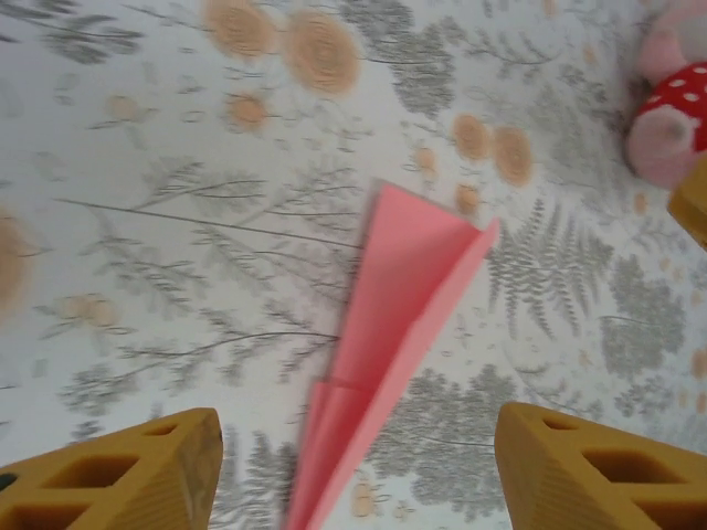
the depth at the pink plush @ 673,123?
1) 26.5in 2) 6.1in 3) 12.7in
3
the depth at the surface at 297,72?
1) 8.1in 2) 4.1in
1
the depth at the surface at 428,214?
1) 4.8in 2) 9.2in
2
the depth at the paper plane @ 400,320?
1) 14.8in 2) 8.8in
2
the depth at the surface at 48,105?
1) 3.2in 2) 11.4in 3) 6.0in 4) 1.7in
3
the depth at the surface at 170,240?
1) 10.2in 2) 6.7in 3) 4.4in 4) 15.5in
2
